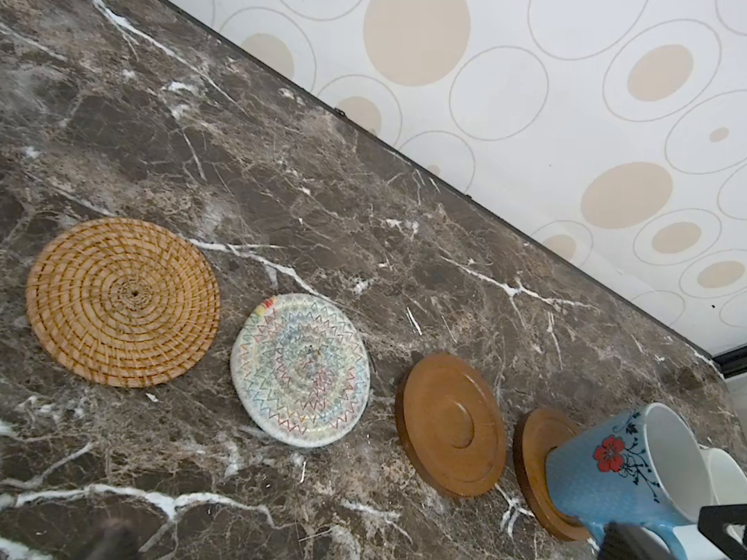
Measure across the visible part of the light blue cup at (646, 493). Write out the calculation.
Physical size: about 10.8 cm
Edges: (573, 517), (708, 473)
Size in the image = sqrt((708 - 573)^2 + (517 - 473)^2) = 142 px
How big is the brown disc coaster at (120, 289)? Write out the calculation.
Physical size: about 10.4 cm
Edges: (122, 218), (122, 386)
Size in the image = 386 - 218 = 168 px
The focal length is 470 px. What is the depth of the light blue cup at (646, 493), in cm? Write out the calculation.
Distance = focal length * physical size / size in the image = 470 * 10.8 / 142 = 35.7 cm
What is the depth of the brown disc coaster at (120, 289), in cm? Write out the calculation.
Distance = focal length * physical size / size in the image = 470 * 10.4 / 168 = 29.1 cm
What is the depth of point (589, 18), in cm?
44.3
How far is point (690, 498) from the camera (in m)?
0.36
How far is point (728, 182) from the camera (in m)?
0.56
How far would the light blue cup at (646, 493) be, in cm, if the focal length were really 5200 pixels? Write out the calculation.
Distance = focal length * physical size / size in the image = 5200 * 10.8 / 142 = 395.5 cm
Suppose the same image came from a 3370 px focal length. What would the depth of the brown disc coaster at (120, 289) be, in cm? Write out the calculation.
Distance = focal length * physical size / size in the image = 3370 * 10.4 / 168 = 208.6 cm
